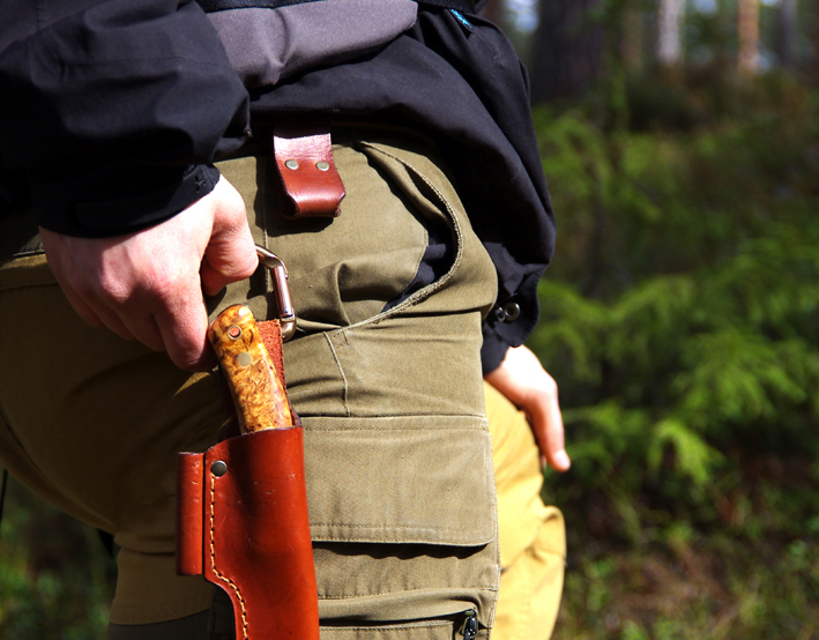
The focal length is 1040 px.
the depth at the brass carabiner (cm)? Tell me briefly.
The brass carabiner lies at roughly 64.5cm from the camera.
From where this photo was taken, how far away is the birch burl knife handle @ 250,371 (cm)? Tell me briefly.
The distance between the lens and the birch burl knife handle @ 250,371 is 62.5cm.
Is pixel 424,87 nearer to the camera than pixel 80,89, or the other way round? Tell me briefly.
Of pixel 80,89 and pixel 424,87, the camera is closer to pixel 80,89.
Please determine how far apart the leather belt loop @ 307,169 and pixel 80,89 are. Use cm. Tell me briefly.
The straight-line distance between the leather belt loop @ 307,169 and pixel 80,89 is 15.8cm.
